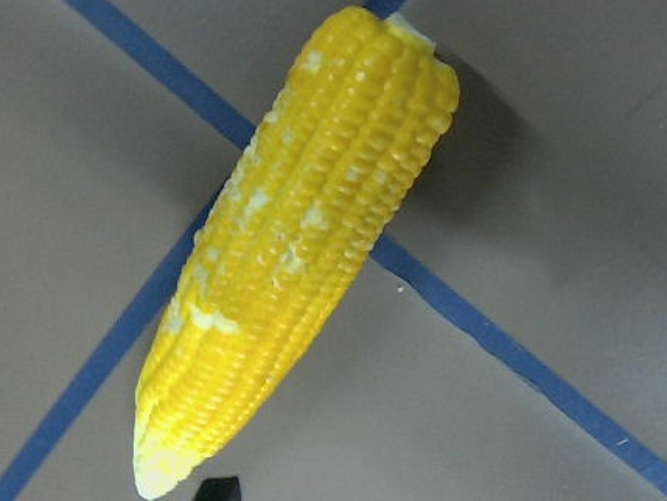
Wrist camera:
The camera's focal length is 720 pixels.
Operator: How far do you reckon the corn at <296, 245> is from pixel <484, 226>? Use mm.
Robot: 75 mm.
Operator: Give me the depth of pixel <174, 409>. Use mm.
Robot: 238 mm.
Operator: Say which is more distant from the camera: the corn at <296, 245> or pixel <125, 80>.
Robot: Pixel <125, 80>.
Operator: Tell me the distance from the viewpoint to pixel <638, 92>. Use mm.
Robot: 228 mm.
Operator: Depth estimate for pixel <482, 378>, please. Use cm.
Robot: 26.2 cm.
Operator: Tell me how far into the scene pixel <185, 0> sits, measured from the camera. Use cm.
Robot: 24.5 cm.
